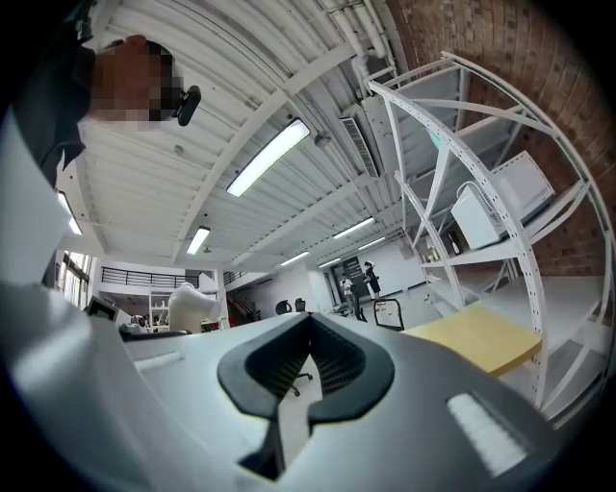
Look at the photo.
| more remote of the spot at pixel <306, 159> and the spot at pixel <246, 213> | spot at pixel <246, 213> |
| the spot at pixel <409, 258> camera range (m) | 4.58 |
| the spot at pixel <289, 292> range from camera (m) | 4.82 |
